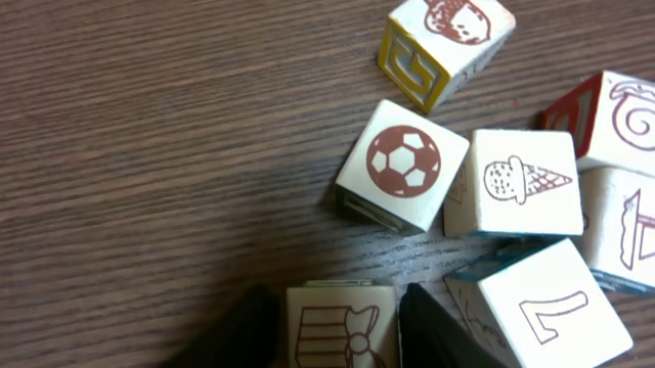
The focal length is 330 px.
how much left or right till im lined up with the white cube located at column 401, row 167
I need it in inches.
0.9 inches right

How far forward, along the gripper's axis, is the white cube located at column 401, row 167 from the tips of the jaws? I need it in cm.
1.7 centimeters

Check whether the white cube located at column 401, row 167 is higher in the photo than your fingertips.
yes

